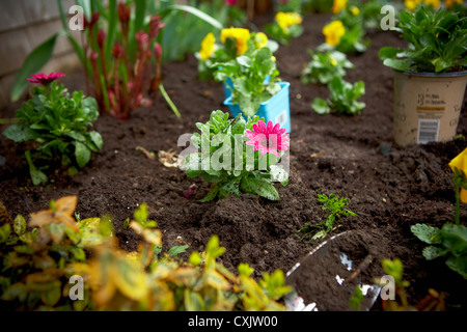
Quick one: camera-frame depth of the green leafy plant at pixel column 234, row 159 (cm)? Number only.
77.3
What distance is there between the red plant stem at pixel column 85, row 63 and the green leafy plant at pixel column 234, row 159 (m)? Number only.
0.457
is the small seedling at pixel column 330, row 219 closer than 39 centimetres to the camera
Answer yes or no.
no
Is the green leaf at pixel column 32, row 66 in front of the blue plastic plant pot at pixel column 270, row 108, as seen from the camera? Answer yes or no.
no
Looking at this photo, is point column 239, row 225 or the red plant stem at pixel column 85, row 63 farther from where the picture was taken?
red plant stem at pixel column 85, row 63
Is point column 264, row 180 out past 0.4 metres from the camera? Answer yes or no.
yes
